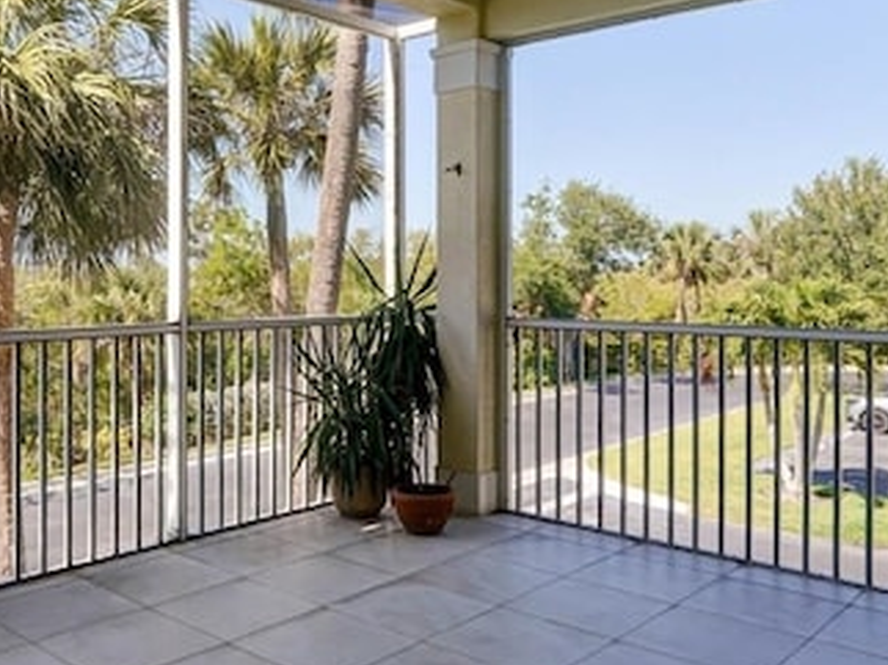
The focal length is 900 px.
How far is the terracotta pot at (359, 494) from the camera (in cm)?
425.8
